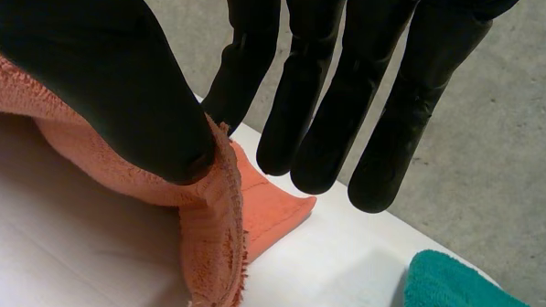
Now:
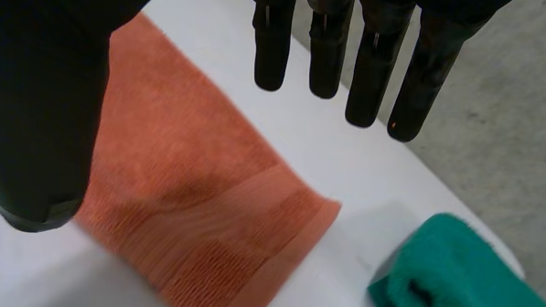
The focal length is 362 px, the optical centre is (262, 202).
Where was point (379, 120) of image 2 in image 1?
[339, 180]
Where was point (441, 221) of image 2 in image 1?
[427, 258]
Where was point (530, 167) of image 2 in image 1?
[478, 194]
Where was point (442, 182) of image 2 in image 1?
[406, 223]
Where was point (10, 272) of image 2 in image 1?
out of view
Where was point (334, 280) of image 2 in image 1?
out of view
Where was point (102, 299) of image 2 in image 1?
out of view
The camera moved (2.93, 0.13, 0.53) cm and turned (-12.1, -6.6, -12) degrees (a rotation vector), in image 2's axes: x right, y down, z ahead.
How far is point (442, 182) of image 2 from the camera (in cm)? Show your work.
In image 1: (406, 223)
Lens distortion: small
Without the rotation = (406, 223) rotated by (12.1, 6.6, 12) degrees = (457, 182)
Shift in x = 457 - 442 = 15 px
Pixels from centre = 457 - 262 = 195 px
Depth = (focal length * move right - pixels from centre * move ahead) / shift = (362 * 2.93 - 195 * 0.53) / 15 = (1060.66 - 103.35) / 15 = 957.31 / 15 = 63.8 cm
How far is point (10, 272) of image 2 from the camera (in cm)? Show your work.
In image 1: out of view, so can't triangulate
Depth by eye: about 16.0 cm
